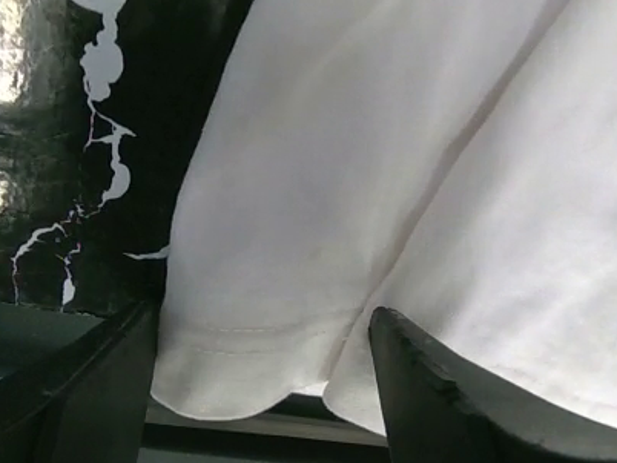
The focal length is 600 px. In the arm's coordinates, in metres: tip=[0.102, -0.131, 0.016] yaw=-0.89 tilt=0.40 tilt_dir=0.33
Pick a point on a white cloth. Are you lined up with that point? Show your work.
White cloth: pixel (564, 227)
Where the gripper would land: (263, 322)
Offset right in the image ≈ 0.075 m
Offset up in the image ≈ 0.023 m
Image right, in the arm's axes = (cos(yaw), sin(yaw)) = (cos(-0.89), sin(-0.89)) = (0.629, -0.777)
Image up, in the arm's axes = (-sin(yaw), cos(yaw)) = (0.777, 0.629)
Move = offset right · image right + offset up · image up = 0.075 · (0.629, -0.777) + 0.023 · (0.777, 0.629) = (0.065, -0.044) m
New position = tip + move = (0.102, -0.131) + (0.065, -0.044) = (0.167, -0.175) m
Length of the move = √(0.065² + (-0.044)²) = 0.078 m
Lined up (within 0.02 m)? 0.078 ≥ 0.02, so no
